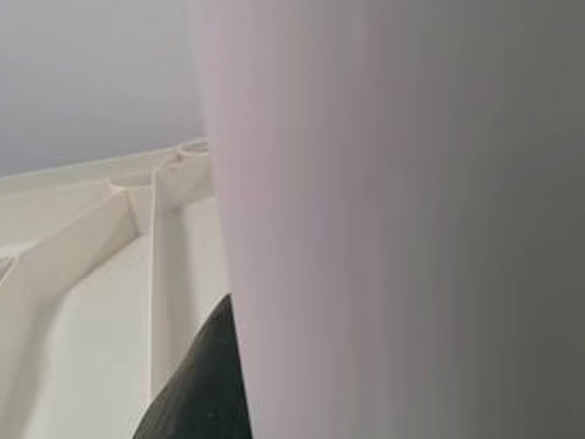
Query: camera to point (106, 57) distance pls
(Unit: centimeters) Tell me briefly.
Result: It's 55.3 cm away.
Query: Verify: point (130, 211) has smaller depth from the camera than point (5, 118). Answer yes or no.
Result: yes
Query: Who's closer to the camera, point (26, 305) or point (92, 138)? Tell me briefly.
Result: Point (26, 305) is nearer.
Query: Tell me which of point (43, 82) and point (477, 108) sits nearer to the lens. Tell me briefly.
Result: Pretty sure it's point (477, 108).
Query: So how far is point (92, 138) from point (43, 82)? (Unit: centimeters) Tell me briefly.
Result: approx 5.6 cm
